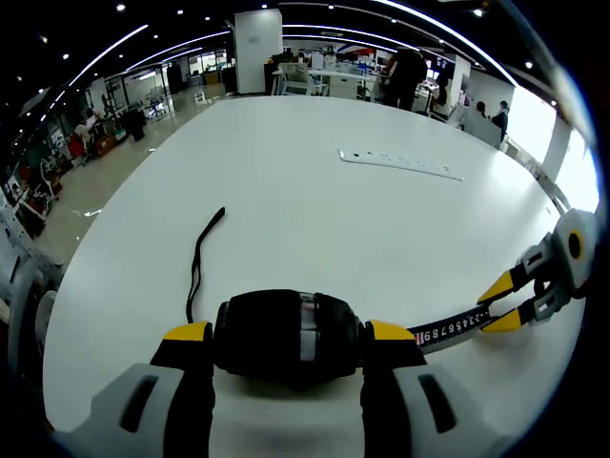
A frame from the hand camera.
Input: Need to know if the black tape measure case at x=288, y=332 is further from the camera than the spot at x=255, y=68. True or false?
Output: false
Input: Need to know if the spot at x=424, y=118 is further from the camera than the spot at x=167, y=183. True or false?
Output: true
Input: Need to know if the spot at x=300, y=290 is further from the camera than the spot at x=337, y=215. True or false?
Output: false
Input: Need to know if the spot at x=148, y=337 is further from the camera than the spot at x=173, y=194. True or false?
Output: false
Input: What's the length of the vector from the spot at x=173, y=194 to the spot at x=148, y=337? [cm]
Output: 21.0 cm
